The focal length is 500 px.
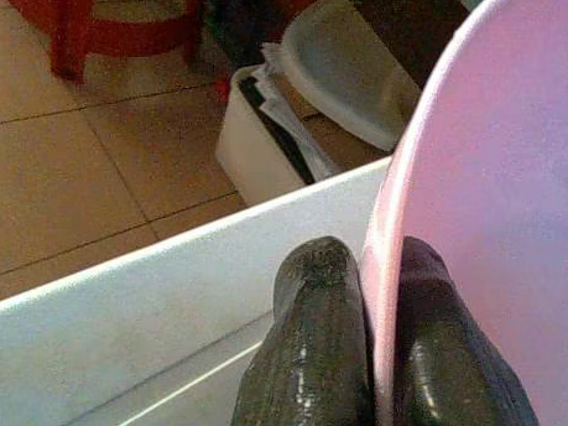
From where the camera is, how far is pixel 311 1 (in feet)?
3.236

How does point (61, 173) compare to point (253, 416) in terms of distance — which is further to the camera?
point (61, 173)

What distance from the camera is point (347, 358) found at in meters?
0.060

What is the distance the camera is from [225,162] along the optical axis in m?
1.074

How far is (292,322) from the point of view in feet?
0.217

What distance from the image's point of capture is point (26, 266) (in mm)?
854

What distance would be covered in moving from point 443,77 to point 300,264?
0.121ft

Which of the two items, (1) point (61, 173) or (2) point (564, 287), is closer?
(2) point (564, 287)

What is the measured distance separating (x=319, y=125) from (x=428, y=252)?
0.791m

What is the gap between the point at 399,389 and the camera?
6.2 centimetres

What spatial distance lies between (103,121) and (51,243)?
0.296 meters

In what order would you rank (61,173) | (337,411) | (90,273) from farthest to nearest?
(61,173)
(90,273)
(337,411)

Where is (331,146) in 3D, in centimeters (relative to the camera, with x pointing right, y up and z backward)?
(7.9, 11.0, -83.8)

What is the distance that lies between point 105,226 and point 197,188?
0.196m

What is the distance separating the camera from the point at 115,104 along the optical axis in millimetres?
1096

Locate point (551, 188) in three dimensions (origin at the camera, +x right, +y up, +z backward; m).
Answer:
(0.070, 0.006, -0.127)

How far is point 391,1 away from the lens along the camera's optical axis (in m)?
0.373

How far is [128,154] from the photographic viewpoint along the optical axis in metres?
1.033

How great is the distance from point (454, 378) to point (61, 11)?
1.031 m

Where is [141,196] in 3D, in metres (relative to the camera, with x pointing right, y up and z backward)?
(-0.272, 0.031, -0.989)

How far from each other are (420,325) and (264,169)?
0.887 m

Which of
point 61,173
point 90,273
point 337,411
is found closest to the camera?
point 337,411

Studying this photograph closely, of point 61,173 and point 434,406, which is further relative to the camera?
point 61,173
